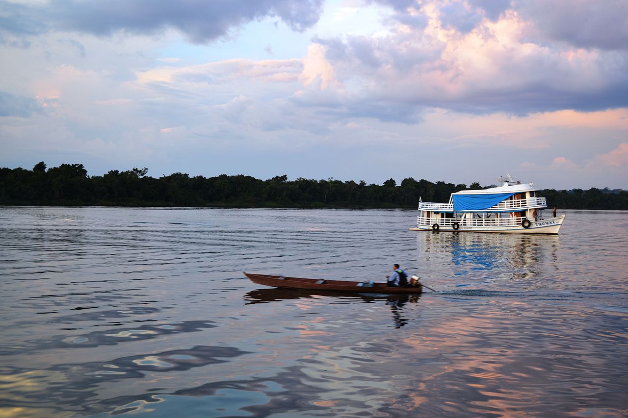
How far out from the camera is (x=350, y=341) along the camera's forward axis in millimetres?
15656

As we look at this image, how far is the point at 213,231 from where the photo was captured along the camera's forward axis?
7356cm

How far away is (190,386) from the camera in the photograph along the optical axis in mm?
11703

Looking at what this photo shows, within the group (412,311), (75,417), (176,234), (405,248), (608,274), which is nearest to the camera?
(75,417)

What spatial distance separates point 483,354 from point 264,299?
10.6 metres

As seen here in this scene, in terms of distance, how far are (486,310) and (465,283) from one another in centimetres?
753

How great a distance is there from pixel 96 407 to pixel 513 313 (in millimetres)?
15706

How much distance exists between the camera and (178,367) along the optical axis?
42.5ft

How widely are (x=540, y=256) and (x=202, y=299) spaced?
1262 inches

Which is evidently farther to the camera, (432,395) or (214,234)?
(214,234)

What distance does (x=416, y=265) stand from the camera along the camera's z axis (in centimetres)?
3647

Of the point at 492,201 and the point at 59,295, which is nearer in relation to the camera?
the point at 59,295

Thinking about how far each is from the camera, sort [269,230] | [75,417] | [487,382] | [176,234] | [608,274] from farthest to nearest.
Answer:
[269,230] > [176,234] > [608,274] > [487,382] > [75,417]

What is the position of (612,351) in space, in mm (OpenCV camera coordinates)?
(8646, 4127, 15039)

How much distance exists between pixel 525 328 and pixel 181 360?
37.5 feet

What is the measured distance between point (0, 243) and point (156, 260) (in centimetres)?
1894

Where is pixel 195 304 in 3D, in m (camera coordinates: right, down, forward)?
(-4.85, 3.88, 21.12)

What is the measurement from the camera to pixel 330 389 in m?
11.7

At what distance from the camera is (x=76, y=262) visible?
34469mm

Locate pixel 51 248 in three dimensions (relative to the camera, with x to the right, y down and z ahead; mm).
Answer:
(-22097, 3307, 43688)

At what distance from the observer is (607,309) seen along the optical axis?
69.9 ft

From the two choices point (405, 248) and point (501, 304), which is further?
point (405, 248)

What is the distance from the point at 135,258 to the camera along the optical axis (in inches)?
1501
